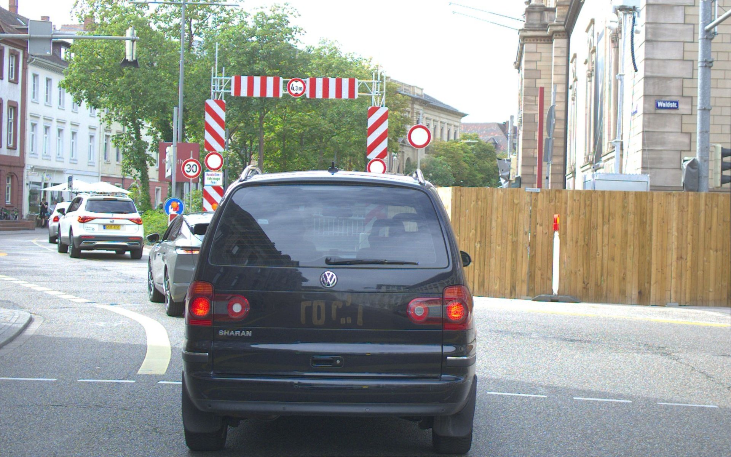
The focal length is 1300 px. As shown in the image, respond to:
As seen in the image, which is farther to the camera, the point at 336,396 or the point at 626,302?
the point at 626,302

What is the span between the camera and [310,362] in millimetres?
6987

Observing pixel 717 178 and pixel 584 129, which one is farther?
pixel 584 129

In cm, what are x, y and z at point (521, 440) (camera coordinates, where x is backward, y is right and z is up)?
(-873, 106, -144)

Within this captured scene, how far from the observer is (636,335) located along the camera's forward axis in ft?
55.1

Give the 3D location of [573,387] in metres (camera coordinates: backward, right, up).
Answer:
(-11.72, 1.89, -1.46)

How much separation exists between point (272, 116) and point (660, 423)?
1937 inches

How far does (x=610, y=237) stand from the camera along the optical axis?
75.9ft

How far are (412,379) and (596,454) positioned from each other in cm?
192

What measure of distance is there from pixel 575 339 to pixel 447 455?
356 inches

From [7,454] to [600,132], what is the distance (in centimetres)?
3749

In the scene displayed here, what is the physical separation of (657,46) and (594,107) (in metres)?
19.1

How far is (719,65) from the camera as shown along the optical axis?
2598 centimetres

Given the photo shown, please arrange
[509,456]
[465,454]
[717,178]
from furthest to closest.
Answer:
[717,178] > [509,456] > [465,454]

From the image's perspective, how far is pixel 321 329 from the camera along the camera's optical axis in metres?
7.03

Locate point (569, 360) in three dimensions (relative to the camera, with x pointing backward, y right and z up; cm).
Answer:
(-1398, 221, -146)

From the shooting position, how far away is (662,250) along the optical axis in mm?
22991

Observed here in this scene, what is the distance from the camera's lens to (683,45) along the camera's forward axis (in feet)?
91.8

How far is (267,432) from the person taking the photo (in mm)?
7295

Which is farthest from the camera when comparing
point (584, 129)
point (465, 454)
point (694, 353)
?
point (584, 129)

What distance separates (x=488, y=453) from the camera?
8.22 meters

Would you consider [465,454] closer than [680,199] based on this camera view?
Yes

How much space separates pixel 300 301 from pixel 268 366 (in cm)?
38
